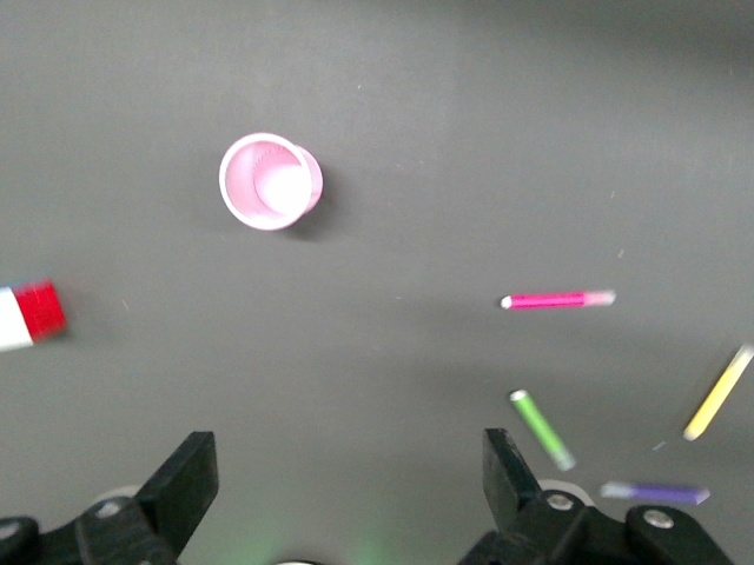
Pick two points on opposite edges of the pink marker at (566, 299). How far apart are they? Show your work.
Actual span ~ 14.2 cm
Opposite edges: (500, 303), (615, 297)
Apparent span = sqrt((615 - 500)**2 + (303 - 297)**2) = 115 px
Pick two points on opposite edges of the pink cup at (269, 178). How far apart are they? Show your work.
Actual span ~ 9.5 cm
Opposite edges: (230, 211), (305, 150)
Apparent span = sqrt((305 - 230)**2 + (211 - 150)**2) = 97 px
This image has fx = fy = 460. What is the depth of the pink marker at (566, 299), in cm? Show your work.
Distance from the camera = focal length * actual span / apparent span = 460 * 14.2 / 115 = 56.8 cm
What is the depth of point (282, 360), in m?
0.59
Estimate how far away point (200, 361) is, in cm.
59.4
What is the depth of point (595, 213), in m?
0.53
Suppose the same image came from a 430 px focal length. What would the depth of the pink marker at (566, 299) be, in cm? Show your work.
Distance from the camera = focal length * actual span / apparent span = 430 * 14.2 / 115 = 53.1 cm
